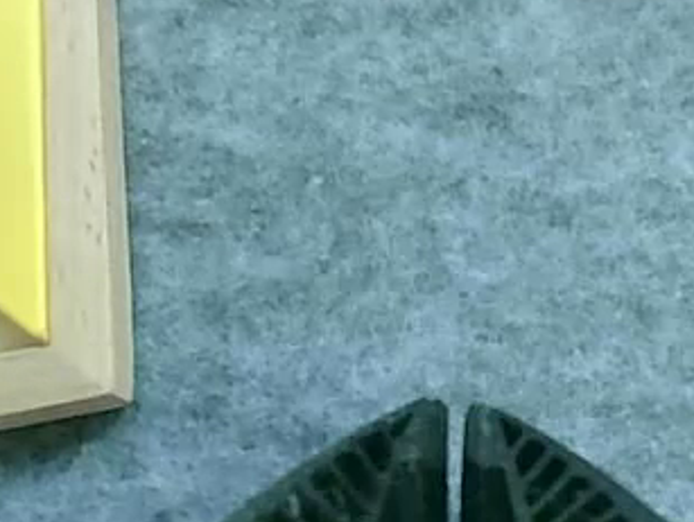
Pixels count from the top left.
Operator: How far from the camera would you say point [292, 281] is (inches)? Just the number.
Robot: 6.6
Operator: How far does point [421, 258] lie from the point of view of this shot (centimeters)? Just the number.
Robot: 16.5
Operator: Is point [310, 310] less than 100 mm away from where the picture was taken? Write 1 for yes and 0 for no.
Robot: 0
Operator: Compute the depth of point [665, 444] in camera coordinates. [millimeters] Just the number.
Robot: 148
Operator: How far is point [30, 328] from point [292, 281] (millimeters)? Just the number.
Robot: 39
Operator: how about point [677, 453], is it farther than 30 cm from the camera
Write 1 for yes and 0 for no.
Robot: 0
